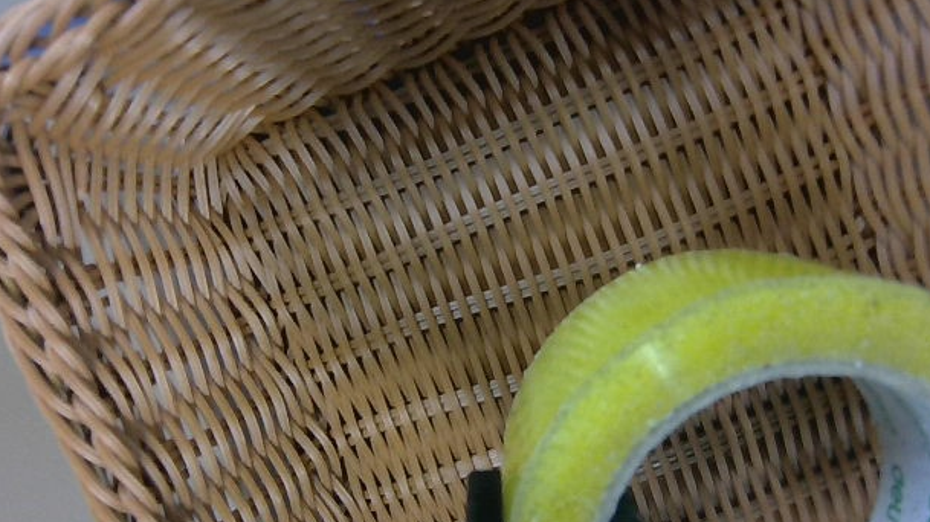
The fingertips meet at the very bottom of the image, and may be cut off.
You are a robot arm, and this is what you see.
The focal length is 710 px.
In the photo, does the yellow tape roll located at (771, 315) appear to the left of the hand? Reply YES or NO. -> NO
